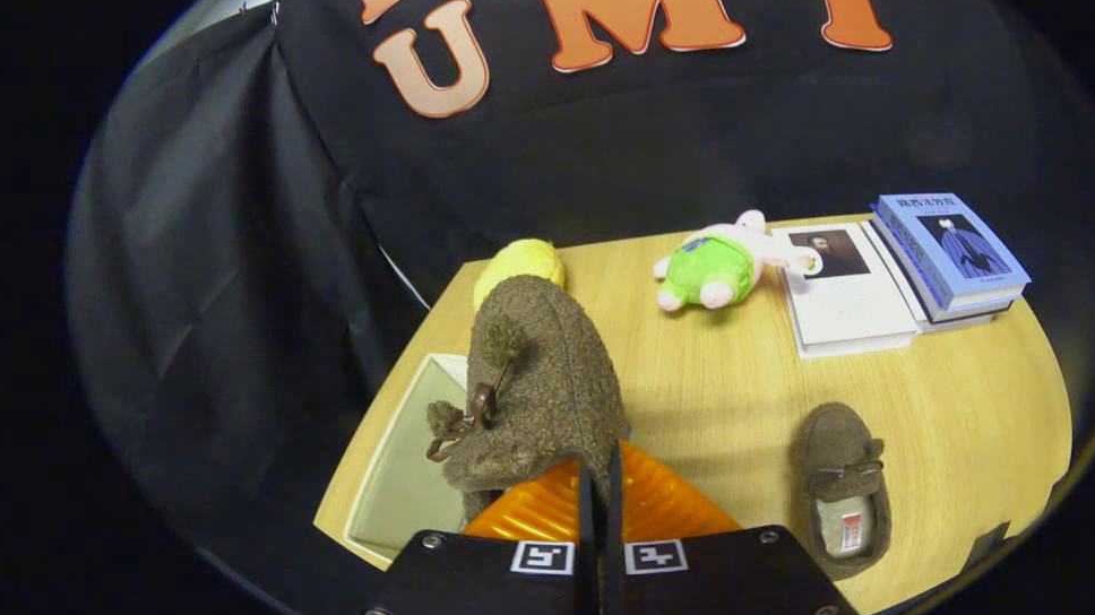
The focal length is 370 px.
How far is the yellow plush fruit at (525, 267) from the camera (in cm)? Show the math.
Physical size ~ 14.8 cm
Edges: (476, 280), (559, 259)
Size in pixels = sqrt((559 - 476)**2 + (280 - 259)**2) = 86 px
Depth = focal length * physical size / size in pixels = 370 * 14.8 / 86 = 63.7 cm
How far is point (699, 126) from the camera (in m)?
0.63
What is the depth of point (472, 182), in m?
0.83
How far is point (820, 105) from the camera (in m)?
0.53
